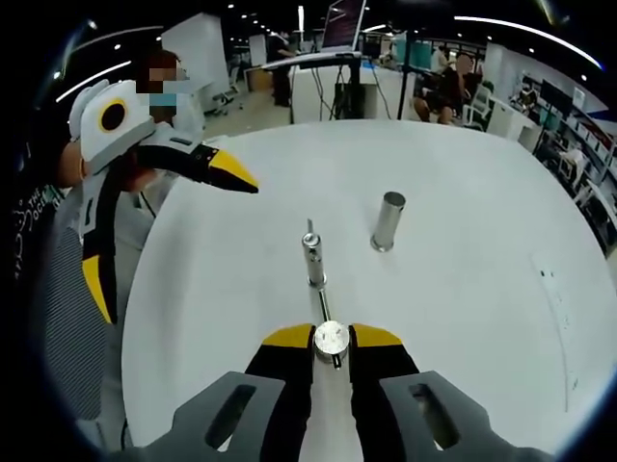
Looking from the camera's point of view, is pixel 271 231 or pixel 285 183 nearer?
pixel 271 231

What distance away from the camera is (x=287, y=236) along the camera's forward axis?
8.91 inches

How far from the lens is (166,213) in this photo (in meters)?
0.268

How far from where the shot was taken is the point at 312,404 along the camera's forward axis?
0.120 meters

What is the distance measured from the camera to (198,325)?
0.528ft

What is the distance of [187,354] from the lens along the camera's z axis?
0.141 m

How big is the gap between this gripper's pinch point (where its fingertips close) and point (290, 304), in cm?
6.0

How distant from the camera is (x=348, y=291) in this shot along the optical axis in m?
0.183

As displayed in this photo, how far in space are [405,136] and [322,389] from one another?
1.539 feet

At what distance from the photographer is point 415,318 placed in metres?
0.161

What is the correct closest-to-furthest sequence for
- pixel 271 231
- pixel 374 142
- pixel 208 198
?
pixel 271 231, pixel 208 198, pixel 374 142

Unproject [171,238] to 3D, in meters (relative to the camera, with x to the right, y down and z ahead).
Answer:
(-0.214, 0.005, 0.234)

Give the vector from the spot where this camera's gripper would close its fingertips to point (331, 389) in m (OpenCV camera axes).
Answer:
(0.004, 0.061, 0.003)

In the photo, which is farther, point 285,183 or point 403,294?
point 285,183

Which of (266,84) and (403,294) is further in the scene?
(266,84)

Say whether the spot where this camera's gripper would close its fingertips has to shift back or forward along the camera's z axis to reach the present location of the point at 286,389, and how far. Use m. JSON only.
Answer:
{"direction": "back", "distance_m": 0.074}

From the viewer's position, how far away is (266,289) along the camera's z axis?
0.187 meters

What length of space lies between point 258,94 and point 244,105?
0.795 meters

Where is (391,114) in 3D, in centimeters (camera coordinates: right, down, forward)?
(68.9, -118.3, 165.5)

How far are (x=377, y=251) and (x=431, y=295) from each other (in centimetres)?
7.4

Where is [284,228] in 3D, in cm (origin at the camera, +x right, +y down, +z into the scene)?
(-4.2, -0.7, 23.4)

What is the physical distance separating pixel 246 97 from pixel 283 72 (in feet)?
5.837

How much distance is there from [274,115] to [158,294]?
3.107 meters

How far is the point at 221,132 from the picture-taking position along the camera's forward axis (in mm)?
2413

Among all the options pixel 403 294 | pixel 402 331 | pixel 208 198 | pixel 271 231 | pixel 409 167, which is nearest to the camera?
pixel 402 331

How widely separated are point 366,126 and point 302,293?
40.4 cm

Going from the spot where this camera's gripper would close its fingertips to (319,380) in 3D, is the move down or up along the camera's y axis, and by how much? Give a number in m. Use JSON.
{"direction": "down", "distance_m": 0.055}
